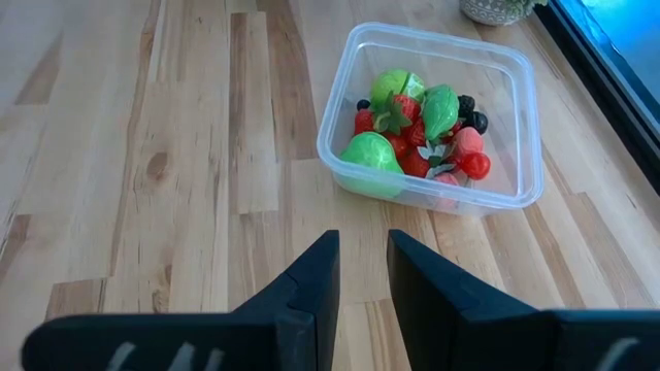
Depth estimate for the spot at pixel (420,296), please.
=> In camera coordinates, the spot at pixel (420,296) has a depth of 7.6 centimetres.
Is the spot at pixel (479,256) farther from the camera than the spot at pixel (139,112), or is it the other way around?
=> Of the pair the spot at pixel (479,256) and the spot at pixel (139,112), the one farther out is the spot at pixel (139,112).
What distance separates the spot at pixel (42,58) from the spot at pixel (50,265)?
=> A string stretched from the spot at pixel (42,58) to the spot at pixel (50,265) would measure 23.5 centimetres.
